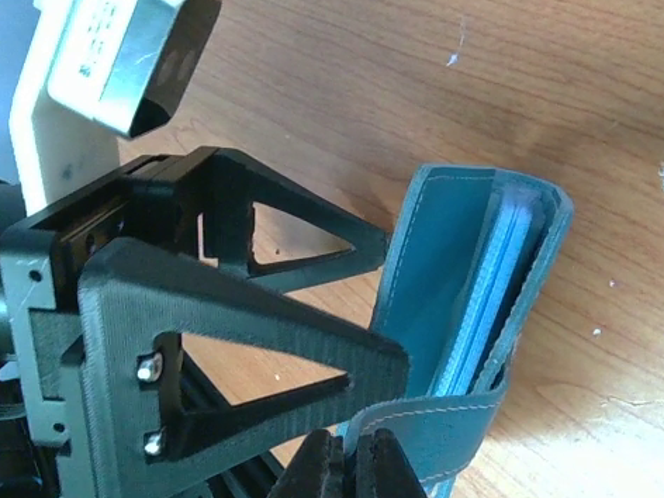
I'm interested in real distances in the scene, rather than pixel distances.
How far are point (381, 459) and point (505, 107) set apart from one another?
0.502ft

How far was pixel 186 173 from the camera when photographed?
0.190 meters

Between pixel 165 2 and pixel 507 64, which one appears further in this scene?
pixel 507 64

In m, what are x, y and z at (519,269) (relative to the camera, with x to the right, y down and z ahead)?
(0.054, 0.006, 0.157)

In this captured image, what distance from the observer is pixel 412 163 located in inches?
8.79

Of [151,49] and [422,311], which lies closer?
[151,49]

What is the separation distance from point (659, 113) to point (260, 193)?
0.461ft

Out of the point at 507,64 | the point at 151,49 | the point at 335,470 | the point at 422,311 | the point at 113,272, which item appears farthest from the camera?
the point at 507,64

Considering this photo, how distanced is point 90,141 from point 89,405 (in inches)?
3.26

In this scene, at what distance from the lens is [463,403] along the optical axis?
120 mm

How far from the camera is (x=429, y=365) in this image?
169 millimetres

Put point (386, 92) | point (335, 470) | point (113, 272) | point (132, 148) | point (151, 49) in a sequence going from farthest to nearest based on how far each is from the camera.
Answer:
point (132, 148), point (386, 92), point (151, 49), point (113, 272), point (335, 470)

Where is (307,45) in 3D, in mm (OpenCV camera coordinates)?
(-11, -96, 262)

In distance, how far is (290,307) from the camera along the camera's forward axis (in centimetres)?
13.3

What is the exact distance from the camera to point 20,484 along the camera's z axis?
290mm

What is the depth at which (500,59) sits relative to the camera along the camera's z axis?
0.641ft

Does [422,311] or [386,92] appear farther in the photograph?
[386,92]

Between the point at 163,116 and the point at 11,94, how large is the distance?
448 millimetres

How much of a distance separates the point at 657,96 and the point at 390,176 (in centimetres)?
10.2

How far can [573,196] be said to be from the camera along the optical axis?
0.179 m

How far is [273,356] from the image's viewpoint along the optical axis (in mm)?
291

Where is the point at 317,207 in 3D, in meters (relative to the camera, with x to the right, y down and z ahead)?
(-0.006, -0.016, 0.221)

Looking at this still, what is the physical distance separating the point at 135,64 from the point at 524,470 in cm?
18.2
